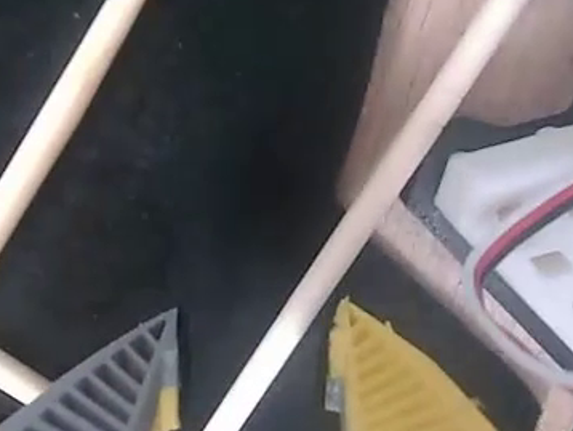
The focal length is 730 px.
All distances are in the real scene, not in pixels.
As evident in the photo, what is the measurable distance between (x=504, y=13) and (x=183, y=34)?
0.176ft

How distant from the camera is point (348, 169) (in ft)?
0.428

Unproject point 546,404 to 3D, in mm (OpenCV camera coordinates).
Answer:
(53, 38, 151)

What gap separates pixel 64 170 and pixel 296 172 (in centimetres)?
4.2

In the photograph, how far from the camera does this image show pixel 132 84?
12.6 centimetres

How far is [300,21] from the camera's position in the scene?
0.121m

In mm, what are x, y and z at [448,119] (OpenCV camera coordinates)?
(28, -17, 127)

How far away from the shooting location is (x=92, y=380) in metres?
0.104

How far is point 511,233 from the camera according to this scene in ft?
0.390

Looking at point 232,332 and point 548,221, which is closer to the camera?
point 548,221

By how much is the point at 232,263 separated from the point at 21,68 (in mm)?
51

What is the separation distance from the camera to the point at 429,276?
0.139m

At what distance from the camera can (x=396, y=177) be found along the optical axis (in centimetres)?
12.9

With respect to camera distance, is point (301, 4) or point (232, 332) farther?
point (232, 332)

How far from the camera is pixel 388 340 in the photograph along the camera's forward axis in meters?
0.119

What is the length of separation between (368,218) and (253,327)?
3.2 centimetres

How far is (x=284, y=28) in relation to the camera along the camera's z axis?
0.399 feet

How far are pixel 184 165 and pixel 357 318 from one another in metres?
0.041

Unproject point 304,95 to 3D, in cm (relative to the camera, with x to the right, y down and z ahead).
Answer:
(0.3, -2.1, 12.6)

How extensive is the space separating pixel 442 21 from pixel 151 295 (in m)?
0.073
